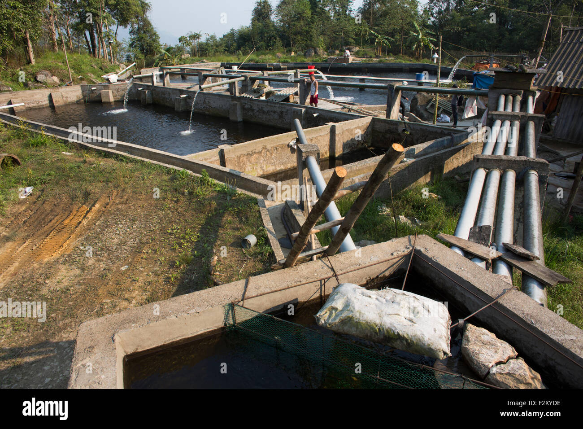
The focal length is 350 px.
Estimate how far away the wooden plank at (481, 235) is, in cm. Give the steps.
Edges: (468, 236), (491, 236)
Physical size ≈ 28.6 cm
Apparent size = 491 - 468 = 23 px
Distance = focal length * physical size / apparent size = 350 * 28.6 / 23 = 435.2 cm
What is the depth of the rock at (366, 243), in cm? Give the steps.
Edges: (355, 245), (374, 240)
Physical size ≈ 29.6 cm
Apparent size = sqrt((374 - 355)^2 + (245 - 240)^2) = 20 px
Distance = focal length * physical size / apparent size = 350 * 29.6 / 20 = 518.0 cm
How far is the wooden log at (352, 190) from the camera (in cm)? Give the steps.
Edges: (334, 196), (367, 182)
Physical size ≈ 35.3 cm
Apparent size = sqrt((367 - 334)^2 + (196 - 182)^2) = 36 px
Distance = focal length * physical size / apparent size = 350 * 35.3 / 36 = 343.2 cm
